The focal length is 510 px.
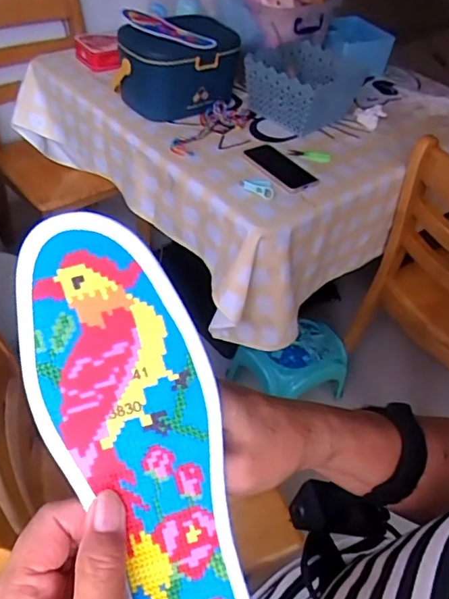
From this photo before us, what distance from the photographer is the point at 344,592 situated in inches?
12.02

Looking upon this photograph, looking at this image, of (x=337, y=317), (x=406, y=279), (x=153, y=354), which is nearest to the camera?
(x=153, y=354)

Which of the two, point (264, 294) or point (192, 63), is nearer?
point (264, 294)

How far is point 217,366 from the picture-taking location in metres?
1.704

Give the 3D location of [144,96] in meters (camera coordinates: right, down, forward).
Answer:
(-0.189, -0.478, 1.211)

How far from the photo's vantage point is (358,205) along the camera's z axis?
1.154 metres

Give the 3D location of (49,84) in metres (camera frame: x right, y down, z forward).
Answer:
(-0.487, -0.599, 1.413)

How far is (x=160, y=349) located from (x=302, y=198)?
899 mm

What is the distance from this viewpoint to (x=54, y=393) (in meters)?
0.221

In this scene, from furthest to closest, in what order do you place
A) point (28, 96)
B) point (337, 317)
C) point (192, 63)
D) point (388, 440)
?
point (337, 317) > point (28, 96) > point (192, 63) > point (388, 440)

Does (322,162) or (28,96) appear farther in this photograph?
(28,96)

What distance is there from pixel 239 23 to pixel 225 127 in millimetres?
391

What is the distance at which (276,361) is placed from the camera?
1558mm

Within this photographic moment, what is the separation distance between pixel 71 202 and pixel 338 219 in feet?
2.966

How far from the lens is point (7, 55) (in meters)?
1.614

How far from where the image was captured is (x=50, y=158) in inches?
63.17

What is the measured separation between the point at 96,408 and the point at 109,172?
3.758 feet

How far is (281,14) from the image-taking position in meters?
1.340

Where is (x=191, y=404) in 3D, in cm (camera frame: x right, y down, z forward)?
(-1.5, 4.8, 23.1)

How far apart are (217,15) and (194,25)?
18.7 centimetres

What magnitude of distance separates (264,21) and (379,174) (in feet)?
1.959

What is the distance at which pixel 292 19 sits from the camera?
4.488 feet

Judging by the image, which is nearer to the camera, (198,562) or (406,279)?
(198,562)
